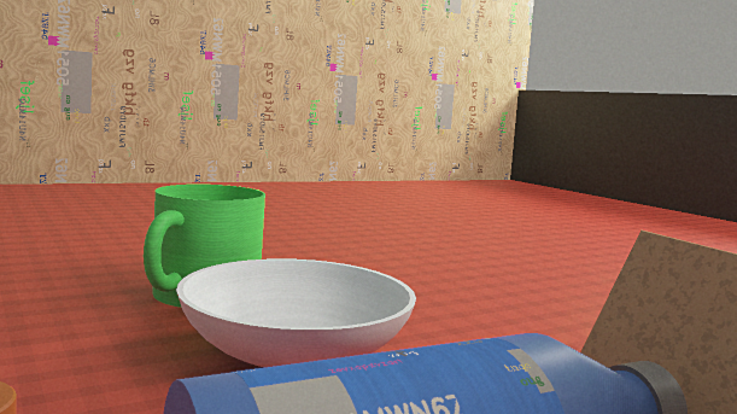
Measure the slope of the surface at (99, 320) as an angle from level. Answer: 0°
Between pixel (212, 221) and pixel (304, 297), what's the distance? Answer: 74 mm
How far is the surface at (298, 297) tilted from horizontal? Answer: 44°
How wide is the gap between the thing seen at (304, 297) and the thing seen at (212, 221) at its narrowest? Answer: 15 mm
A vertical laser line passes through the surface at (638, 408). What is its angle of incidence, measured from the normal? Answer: 65°
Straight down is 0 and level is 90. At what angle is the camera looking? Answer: 81°
